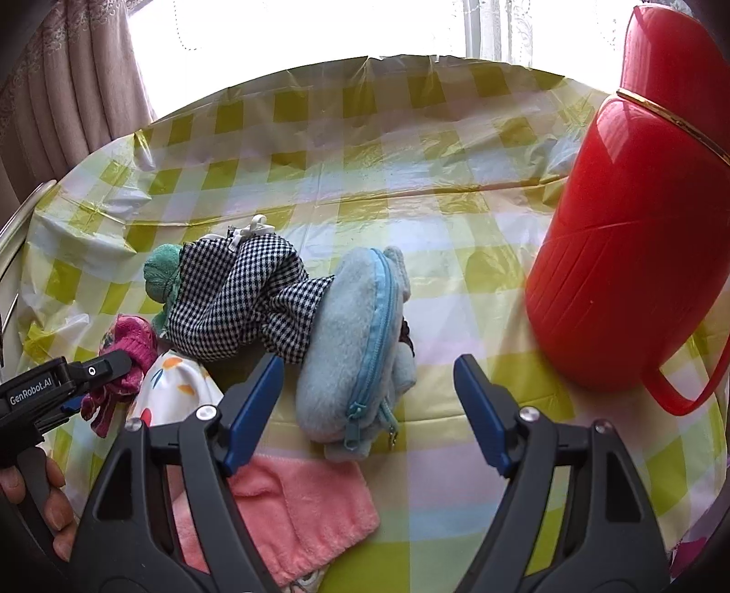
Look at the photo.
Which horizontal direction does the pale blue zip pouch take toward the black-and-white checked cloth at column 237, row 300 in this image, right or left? left
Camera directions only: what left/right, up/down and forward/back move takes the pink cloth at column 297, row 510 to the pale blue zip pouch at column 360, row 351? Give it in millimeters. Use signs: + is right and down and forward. 32, -86, 11
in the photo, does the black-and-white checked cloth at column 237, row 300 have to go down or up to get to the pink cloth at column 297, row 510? down
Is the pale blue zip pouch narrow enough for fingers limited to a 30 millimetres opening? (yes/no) no
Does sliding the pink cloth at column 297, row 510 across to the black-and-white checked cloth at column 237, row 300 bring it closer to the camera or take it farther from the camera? farther
